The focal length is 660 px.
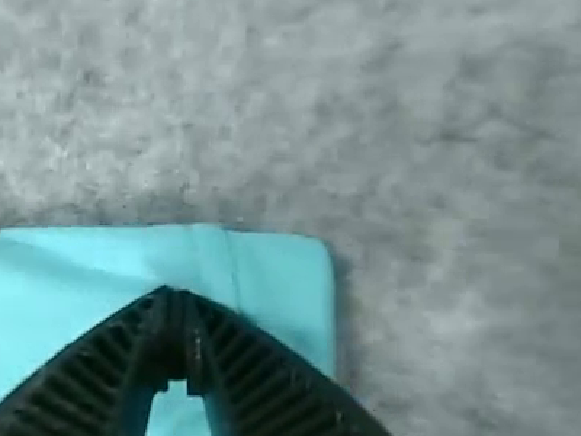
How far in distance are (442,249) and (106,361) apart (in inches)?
2.55

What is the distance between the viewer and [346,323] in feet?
0.432

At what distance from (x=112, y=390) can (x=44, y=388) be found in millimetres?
10

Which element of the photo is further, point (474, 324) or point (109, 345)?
point (474, 324)

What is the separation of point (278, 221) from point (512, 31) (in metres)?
0.052

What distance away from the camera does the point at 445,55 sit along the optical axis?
117 mm

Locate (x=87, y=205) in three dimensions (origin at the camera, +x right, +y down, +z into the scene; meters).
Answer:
(-0.038, -0.002, 0.122)

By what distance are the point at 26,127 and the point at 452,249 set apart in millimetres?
82

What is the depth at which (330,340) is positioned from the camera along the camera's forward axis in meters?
0.128

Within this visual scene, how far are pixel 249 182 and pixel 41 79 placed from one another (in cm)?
4.2

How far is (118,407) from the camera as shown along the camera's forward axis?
0.097m

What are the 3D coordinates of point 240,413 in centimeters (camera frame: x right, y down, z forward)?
(-0.8, 2.9, 9.9)

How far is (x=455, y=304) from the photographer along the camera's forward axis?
0.430ft

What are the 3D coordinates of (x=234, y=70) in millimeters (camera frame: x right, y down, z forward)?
(-10, -26, 116)

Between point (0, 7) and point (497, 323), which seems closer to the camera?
point (0, 7)

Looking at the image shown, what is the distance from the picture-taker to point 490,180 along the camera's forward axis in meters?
0.124

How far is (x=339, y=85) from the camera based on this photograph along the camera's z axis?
0.118 metres

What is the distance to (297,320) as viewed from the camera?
0.124 metres

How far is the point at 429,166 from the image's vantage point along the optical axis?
0.402 ft
